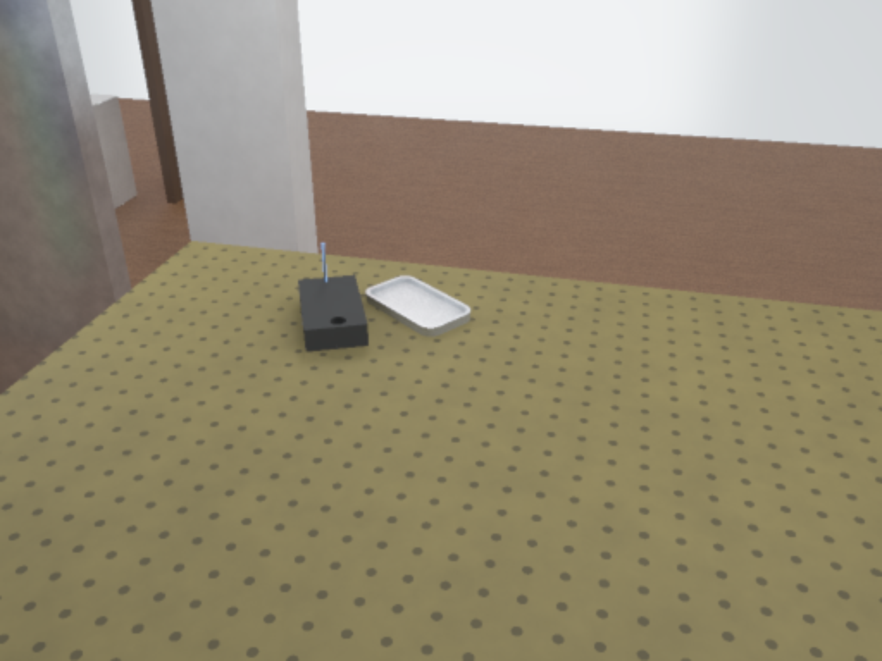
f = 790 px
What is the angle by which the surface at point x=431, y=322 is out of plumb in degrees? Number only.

85

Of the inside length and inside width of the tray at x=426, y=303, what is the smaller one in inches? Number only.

3

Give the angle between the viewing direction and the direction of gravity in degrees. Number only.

60

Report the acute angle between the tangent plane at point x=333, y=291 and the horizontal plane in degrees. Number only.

0

